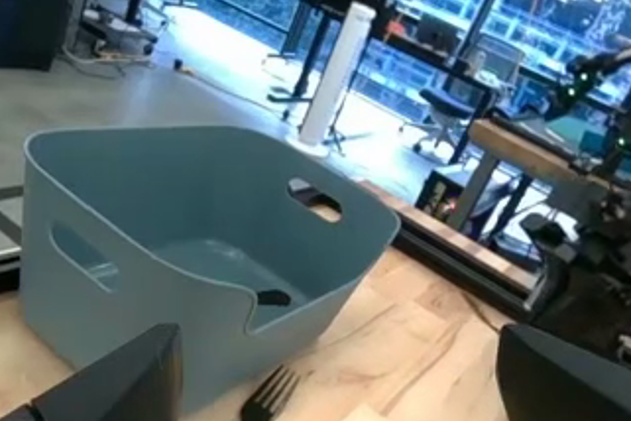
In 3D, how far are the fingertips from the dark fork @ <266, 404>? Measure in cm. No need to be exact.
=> 34
